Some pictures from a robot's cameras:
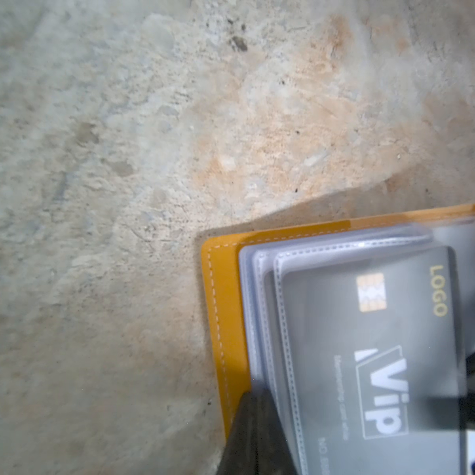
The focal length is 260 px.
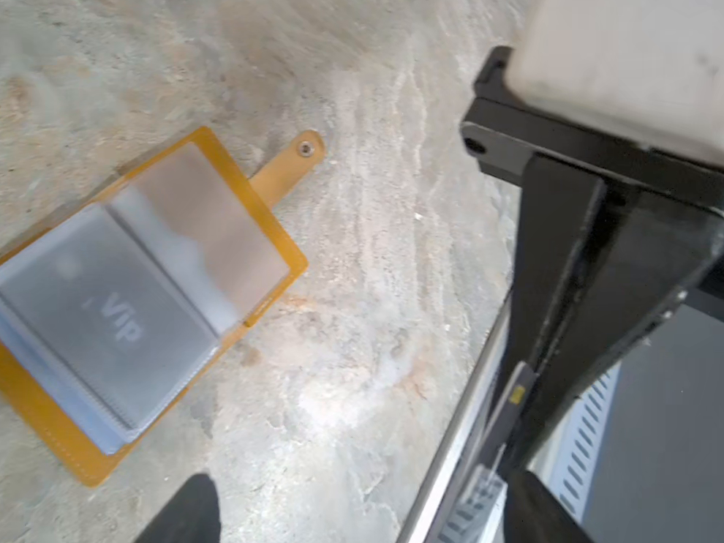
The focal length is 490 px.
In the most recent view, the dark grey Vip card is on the left.
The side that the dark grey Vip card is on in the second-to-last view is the right.
